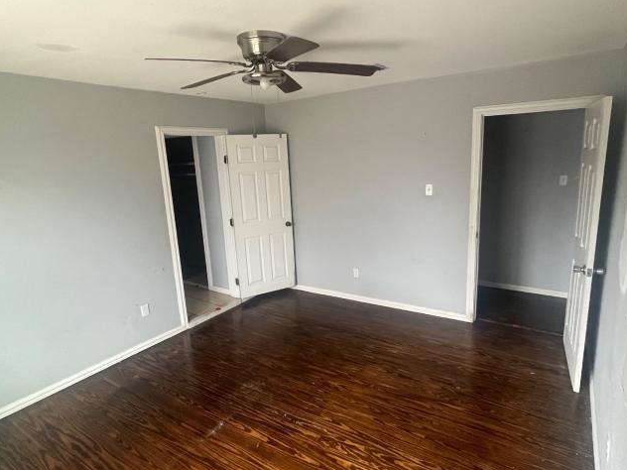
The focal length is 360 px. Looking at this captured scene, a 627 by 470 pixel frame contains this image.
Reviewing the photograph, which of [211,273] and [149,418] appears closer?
[149,418]

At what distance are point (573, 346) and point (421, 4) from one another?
7.94ft

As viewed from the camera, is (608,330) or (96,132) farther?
(96,132)

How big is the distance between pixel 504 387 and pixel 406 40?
2385 millimetres

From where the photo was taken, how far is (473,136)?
315 centimetres

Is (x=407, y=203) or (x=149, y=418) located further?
(x=407, y=203)

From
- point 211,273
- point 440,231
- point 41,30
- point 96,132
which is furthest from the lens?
point 211,273

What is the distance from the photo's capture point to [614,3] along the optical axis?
65.7 inches

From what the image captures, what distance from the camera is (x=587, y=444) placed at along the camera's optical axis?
6.60 ft

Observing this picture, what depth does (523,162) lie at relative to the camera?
399cm

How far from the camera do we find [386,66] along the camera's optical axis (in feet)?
9.16

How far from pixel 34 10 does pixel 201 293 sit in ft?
11.5

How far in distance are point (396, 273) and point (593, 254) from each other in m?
1.86

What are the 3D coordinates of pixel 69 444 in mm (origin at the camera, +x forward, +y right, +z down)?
(2231, -1498, 1291)

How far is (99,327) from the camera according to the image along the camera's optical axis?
300 cm

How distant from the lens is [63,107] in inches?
105

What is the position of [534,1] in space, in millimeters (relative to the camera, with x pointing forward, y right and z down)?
(1626, 994, -1051)

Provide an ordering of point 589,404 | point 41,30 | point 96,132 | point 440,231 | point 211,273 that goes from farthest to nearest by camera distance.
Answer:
point 211,273 > point 440,231 > point 96,132 > point 589,404 > point 41,30

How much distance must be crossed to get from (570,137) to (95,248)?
4.58 m

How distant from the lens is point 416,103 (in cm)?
338

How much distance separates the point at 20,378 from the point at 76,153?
5.47 ft

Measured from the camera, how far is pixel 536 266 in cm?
409

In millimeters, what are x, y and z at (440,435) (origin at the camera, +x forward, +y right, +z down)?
(2136, 754, 1188)
